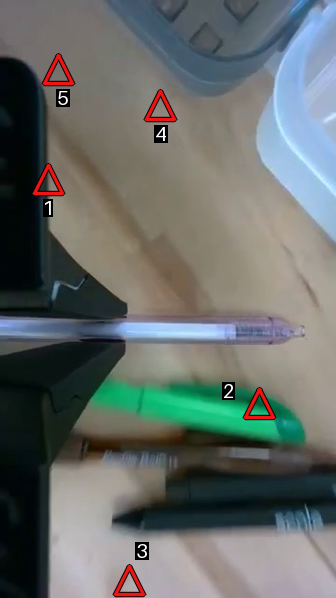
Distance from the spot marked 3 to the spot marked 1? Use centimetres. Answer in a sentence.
Going straight from the spot marked 1 to the spot marked 3 covers 16.4 cm.
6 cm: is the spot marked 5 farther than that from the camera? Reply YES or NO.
YES
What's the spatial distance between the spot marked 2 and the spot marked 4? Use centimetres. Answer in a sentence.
Measured in 3D, the distance from the spot marked 2 to the spot marked 4 is 11.4 cm.
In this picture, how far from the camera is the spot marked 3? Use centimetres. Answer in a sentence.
The spot marked 3 is at a depth of 12.5 cm.
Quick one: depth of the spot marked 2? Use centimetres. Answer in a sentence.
In this image, the depth of the spot marked 2 is roughly 11.2 cm.
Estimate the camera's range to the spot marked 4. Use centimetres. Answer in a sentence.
From the viewpoint of this photo, the spot marked 4 is 10.7 cm away.
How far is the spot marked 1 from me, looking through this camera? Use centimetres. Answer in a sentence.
The spot marked 1 is at a depth of 10.8 cm.
